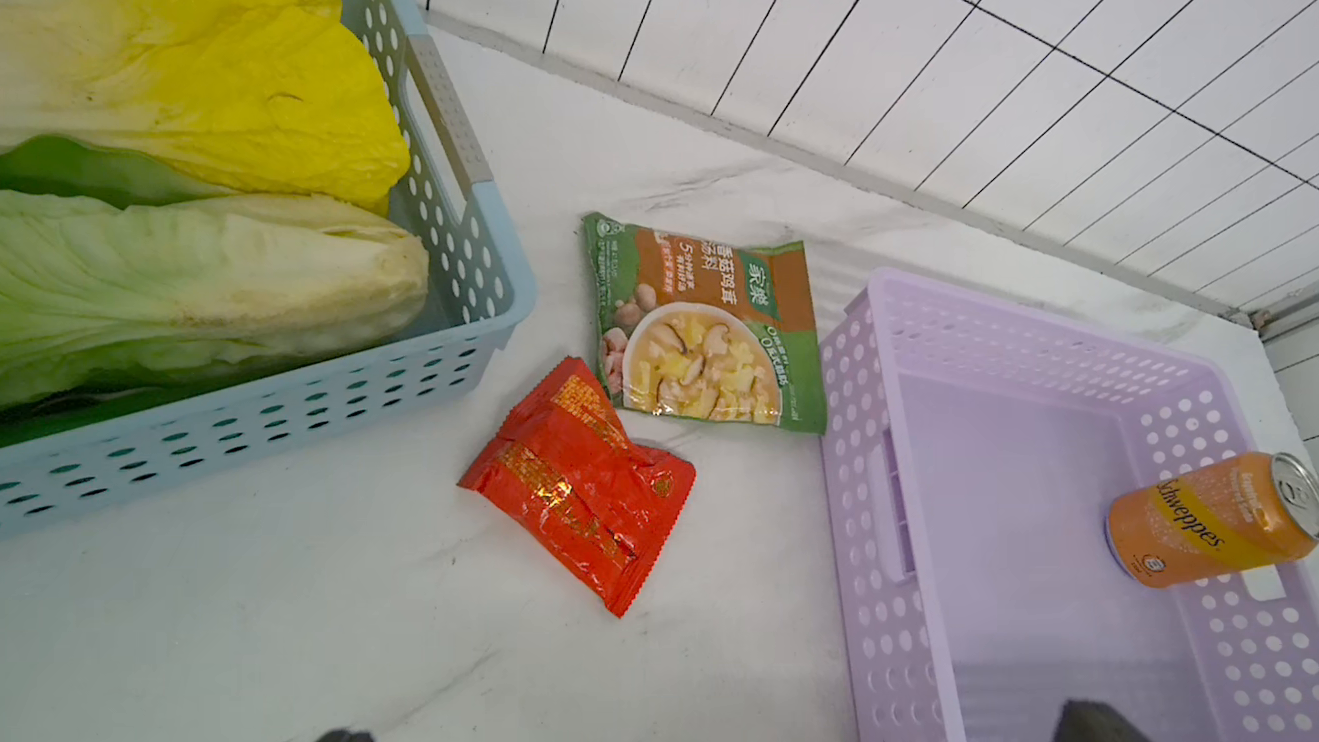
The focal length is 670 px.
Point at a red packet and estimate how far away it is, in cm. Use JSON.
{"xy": [595, 490], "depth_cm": 32.6}
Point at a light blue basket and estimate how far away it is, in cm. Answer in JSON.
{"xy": [1, 495], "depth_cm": 21.4}
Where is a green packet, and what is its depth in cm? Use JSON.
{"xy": [701, 311], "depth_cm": 40.8}
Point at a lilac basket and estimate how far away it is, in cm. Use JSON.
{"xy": [1008, 415], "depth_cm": 50.1}
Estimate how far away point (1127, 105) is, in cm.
52.5
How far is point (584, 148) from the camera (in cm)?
44.2
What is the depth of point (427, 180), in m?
0.325
